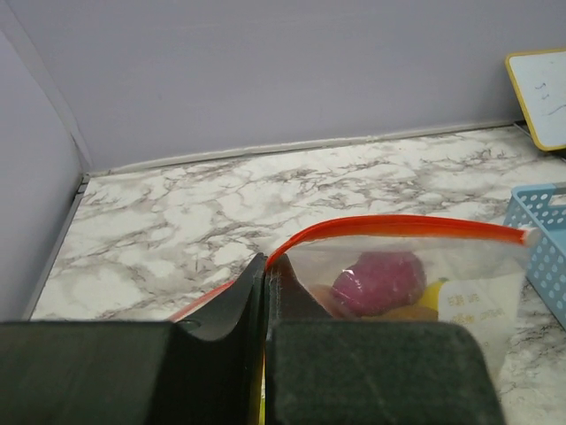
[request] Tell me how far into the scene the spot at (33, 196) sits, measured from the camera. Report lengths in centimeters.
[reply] 53.8 centimeters
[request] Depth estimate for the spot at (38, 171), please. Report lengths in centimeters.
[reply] 55.7 centimeters
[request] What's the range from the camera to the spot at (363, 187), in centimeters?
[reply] 61.2 centimeters
